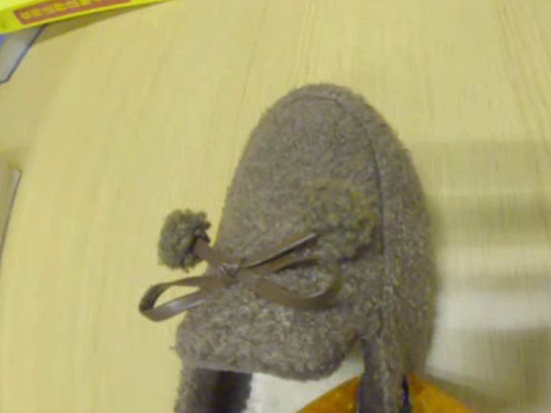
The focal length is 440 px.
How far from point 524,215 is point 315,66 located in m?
0.16

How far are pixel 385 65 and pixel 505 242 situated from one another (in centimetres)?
13.6

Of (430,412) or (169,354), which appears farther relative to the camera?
(169,354)

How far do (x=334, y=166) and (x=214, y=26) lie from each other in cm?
22.8

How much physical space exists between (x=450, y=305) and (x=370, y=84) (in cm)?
14.4

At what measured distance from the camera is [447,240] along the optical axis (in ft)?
0.57

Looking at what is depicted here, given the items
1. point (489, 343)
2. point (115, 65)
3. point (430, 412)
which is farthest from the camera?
point (115, 65)

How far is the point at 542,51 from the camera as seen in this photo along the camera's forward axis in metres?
0.20

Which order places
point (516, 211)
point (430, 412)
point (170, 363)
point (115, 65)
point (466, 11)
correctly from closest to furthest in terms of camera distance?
point (430, 412), point (516, 211), point (170, 363), point (466, 11), point (115, 65)

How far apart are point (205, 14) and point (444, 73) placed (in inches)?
8.44

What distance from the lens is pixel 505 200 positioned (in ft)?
0.56

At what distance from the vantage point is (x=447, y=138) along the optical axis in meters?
0.20

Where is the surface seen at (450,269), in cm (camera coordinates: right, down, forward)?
(7.0, 3.0, 16.7)

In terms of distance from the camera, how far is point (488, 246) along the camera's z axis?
6.50 inches

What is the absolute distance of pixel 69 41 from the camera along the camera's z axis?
0.41 metres

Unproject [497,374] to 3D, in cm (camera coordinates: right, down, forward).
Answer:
(8.0, 7.6, 14.0)

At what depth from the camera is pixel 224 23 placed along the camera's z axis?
1.016 ft

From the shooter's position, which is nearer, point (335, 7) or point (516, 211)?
point (516, 211)

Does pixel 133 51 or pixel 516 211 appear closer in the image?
pixel 516 211

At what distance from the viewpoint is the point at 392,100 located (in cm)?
21.9

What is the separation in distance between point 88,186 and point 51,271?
0.07 metres

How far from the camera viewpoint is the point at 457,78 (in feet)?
0.69

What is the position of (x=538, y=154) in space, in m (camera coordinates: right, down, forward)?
(0.121, -0.028, 0.175)
